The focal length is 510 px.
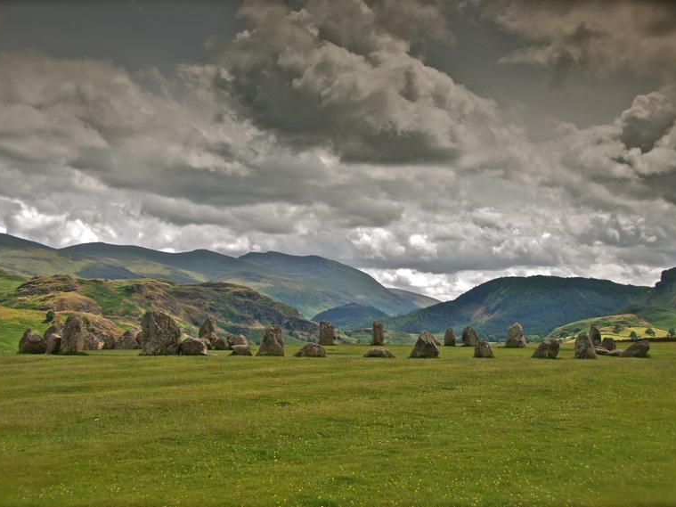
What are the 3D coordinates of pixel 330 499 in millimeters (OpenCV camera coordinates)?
(-292, 9646, 20104)

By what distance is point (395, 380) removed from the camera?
140 ft

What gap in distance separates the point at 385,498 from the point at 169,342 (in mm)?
47368

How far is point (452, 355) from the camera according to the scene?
65.3 meters

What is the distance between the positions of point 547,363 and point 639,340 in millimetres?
21552

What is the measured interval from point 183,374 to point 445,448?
27.9m

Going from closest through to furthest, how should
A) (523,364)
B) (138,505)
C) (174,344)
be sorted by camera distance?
(138,505)
(523,364)
(174,344)

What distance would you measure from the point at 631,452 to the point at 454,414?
9.79 m

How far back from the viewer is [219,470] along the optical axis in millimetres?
23409

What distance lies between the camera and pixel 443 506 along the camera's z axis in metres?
19.5

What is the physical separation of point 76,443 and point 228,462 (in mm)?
8976

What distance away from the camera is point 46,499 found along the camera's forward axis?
20125mm

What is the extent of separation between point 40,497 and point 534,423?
2514cm

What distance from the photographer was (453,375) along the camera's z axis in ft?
148

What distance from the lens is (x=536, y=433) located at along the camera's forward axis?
28.0 m

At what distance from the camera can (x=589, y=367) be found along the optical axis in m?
49.4

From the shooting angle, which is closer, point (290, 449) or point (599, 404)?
point (290, 449)

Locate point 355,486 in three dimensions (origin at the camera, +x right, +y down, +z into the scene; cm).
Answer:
(73, 969, 2138)

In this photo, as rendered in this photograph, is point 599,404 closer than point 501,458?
No

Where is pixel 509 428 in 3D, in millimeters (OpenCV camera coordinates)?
(9597, 9782, 28955)

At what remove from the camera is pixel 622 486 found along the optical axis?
2125 cm

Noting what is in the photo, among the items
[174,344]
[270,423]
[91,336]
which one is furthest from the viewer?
[91,336]

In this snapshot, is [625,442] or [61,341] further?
[61,341]
